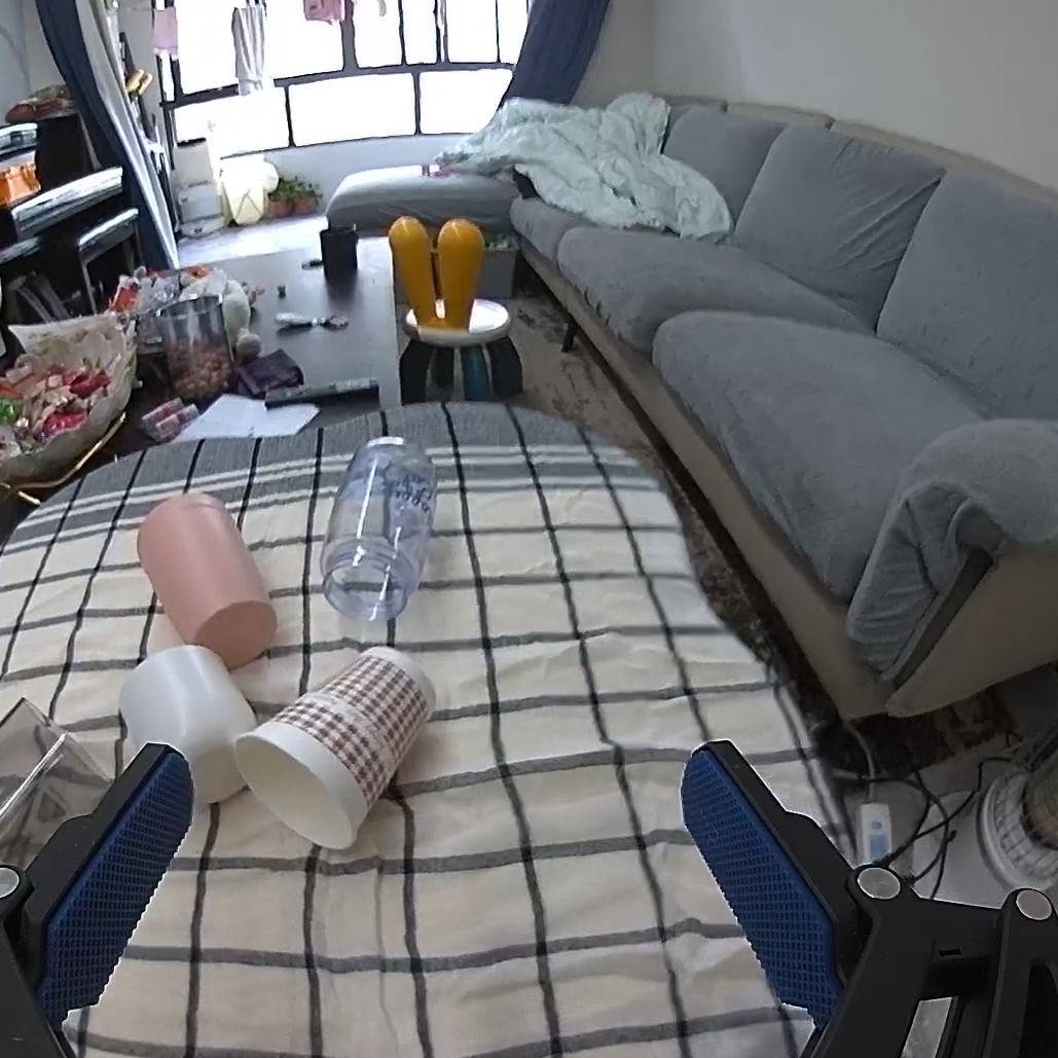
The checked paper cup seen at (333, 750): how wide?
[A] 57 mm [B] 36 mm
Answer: [A] 57 mm
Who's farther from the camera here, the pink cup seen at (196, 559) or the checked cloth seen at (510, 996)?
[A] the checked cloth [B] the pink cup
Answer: [B] the pink cup
